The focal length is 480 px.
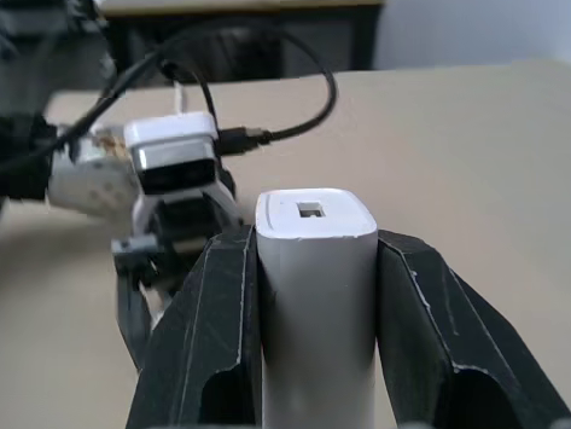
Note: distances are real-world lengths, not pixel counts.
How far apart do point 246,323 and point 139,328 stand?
20.0 centimetres

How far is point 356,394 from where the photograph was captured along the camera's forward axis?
93 millimetres

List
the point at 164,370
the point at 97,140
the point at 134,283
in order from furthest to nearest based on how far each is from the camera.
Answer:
the point at 97,140 > the point at 134,283 > the point at 164,370

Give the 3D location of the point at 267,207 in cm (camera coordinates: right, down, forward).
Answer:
(-0.4, -0.2, 9.6)

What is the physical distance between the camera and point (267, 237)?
82mm

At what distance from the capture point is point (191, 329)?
0.064m

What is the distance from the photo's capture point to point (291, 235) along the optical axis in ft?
0.267

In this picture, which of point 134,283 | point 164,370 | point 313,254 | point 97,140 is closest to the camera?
point 164,370

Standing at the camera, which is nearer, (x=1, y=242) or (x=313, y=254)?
(x=313, y=254)

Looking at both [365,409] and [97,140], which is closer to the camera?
[365,409]

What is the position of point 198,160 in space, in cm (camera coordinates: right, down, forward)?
(-4.7, -2.9, 25.5)

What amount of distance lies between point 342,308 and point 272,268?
0.014 m

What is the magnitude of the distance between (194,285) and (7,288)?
0.303 m

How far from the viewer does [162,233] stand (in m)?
0.274

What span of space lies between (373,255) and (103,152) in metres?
0.297

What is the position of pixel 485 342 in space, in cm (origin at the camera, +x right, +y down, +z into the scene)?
(2.7, 1.7, 6.4)

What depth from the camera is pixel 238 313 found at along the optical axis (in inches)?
2.59

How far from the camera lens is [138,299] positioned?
25.8 cm

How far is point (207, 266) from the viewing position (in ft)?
0.252

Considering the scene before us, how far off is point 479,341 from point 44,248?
1.167 ft

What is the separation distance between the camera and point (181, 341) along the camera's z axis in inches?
2.47

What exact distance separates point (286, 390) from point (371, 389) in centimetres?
1.8
